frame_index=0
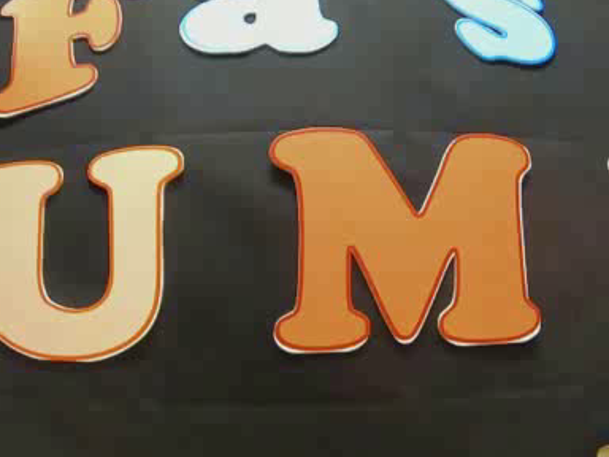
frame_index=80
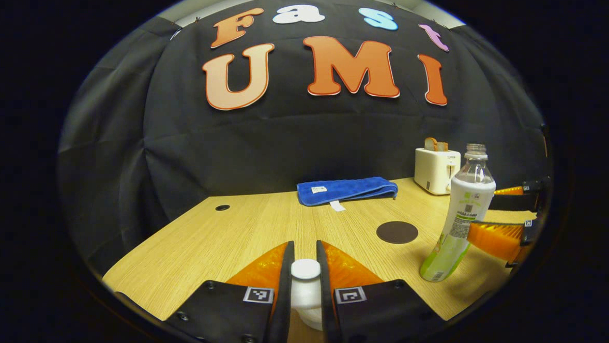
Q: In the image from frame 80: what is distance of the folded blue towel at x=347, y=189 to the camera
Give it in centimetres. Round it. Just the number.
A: 56
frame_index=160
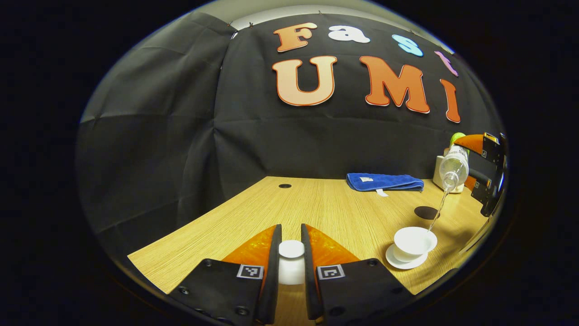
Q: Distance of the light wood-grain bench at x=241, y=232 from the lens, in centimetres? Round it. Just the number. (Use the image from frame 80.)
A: 37
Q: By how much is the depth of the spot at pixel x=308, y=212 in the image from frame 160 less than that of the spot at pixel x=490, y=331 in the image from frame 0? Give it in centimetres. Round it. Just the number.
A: 21
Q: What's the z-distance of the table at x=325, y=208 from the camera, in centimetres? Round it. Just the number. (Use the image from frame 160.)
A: 41
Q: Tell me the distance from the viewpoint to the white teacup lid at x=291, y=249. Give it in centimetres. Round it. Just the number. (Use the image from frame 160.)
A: 10
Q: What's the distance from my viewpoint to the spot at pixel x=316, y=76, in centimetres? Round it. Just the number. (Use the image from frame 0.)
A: 70
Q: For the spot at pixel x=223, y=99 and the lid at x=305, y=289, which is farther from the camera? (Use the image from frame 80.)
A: spot at pixel x=223, y=99
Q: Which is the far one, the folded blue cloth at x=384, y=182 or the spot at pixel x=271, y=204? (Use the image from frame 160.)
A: folded blue cloth at x=384, y=182
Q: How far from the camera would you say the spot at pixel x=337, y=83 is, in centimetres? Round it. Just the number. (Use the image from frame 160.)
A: 54
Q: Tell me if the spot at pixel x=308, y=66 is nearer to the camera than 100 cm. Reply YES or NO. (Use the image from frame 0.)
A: YES
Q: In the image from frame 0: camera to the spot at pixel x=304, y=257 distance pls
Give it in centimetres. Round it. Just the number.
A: 63
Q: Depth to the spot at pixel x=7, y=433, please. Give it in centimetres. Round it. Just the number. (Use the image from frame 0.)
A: 53
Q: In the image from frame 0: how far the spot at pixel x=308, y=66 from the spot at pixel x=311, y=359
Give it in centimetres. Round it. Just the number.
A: 46
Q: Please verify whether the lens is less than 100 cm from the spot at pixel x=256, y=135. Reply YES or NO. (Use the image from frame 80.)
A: YES
